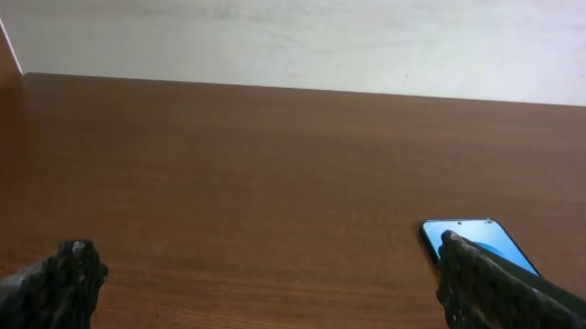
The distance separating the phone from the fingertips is 30.8 centimeters.
